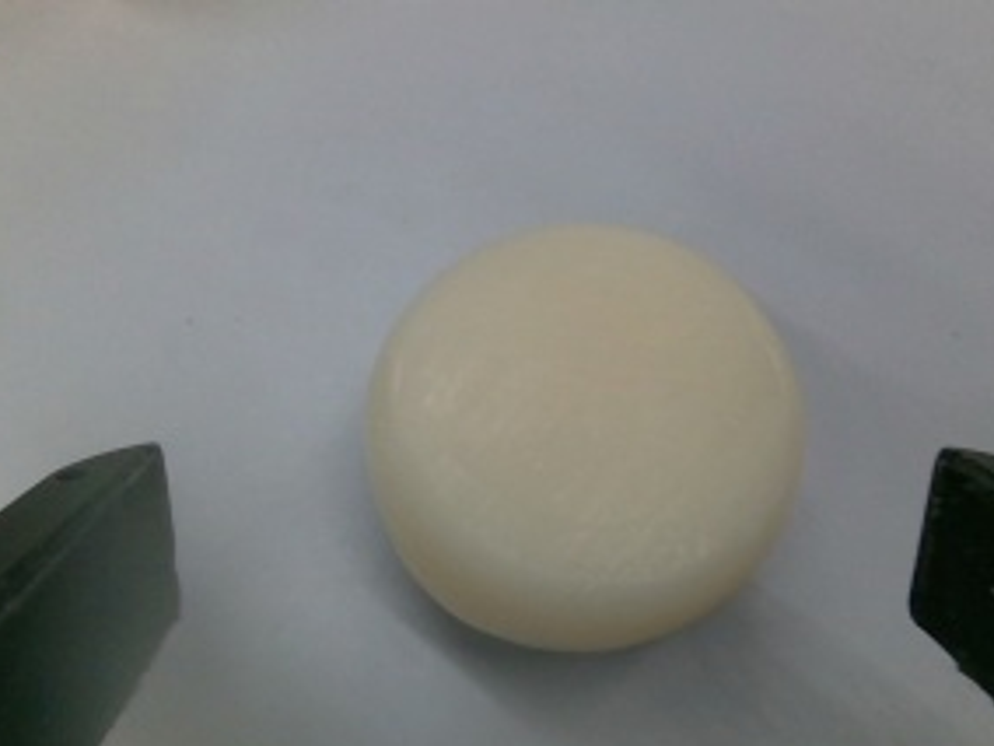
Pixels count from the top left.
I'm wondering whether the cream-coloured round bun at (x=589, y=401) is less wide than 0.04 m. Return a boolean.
false
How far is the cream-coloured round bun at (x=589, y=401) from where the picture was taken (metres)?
0.107
